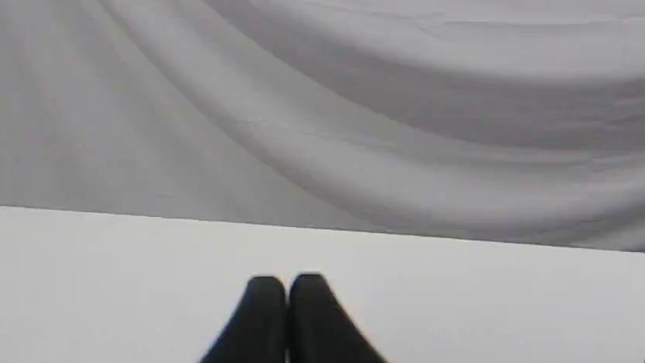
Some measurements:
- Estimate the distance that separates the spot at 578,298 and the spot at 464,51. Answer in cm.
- It's about 75.8 centimetres.
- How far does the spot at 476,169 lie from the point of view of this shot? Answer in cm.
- That's 143.7 centimetres.
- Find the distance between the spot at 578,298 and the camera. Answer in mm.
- Approximately 654 millimetres.
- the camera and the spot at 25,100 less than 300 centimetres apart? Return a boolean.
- True
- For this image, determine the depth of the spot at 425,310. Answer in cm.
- It's about 61.1 centimetres away.
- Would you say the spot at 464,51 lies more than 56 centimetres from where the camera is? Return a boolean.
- True
